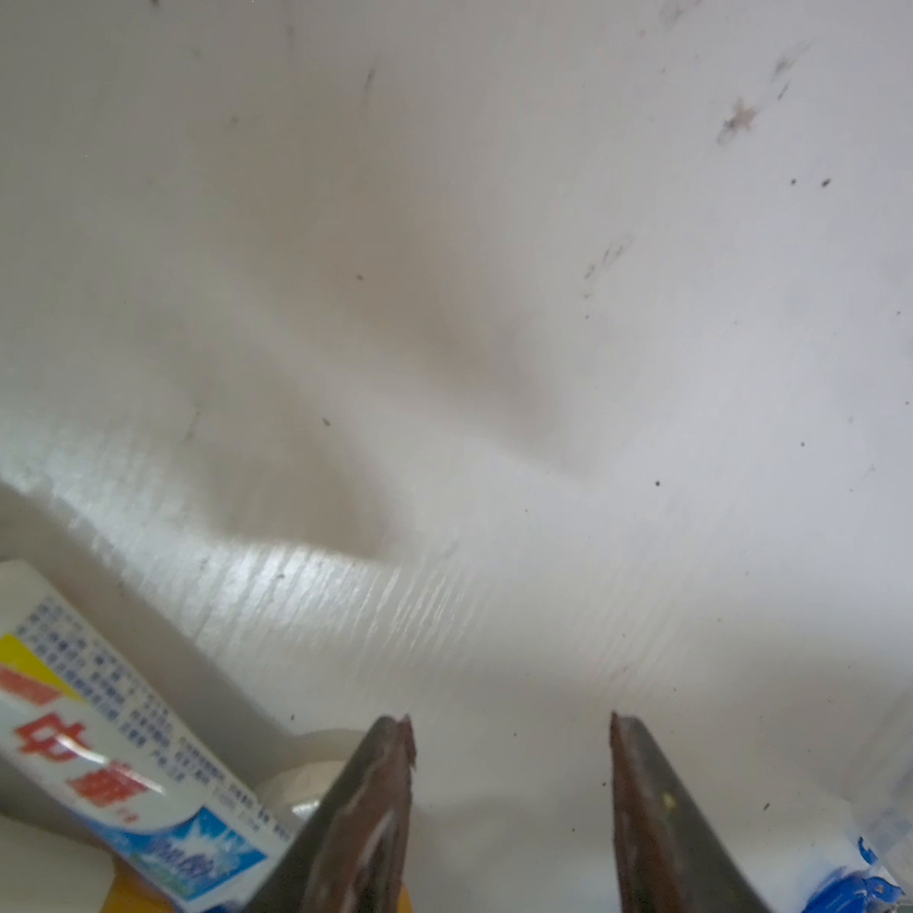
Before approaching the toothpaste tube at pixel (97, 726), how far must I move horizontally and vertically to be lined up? 0.069 m to the left and 0.012 m up
